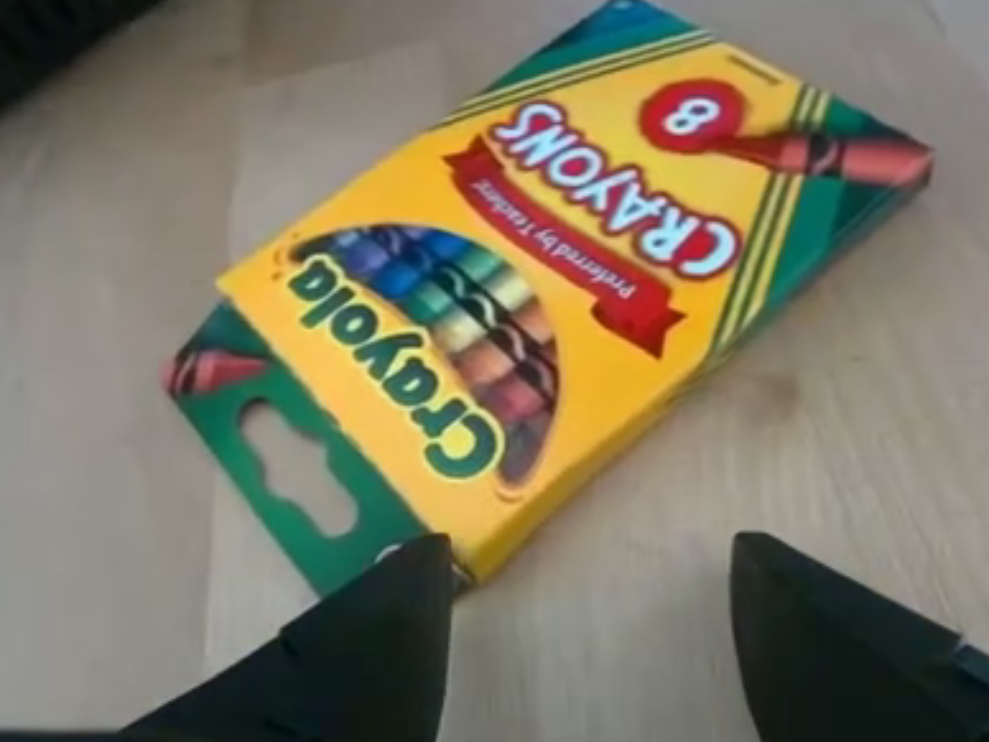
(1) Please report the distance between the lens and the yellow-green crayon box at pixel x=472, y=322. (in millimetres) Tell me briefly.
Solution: About 128 millimetres from the camera.
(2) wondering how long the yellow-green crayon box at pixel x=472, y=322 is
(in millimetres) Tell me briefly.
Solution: Maybe 114 millimetres.
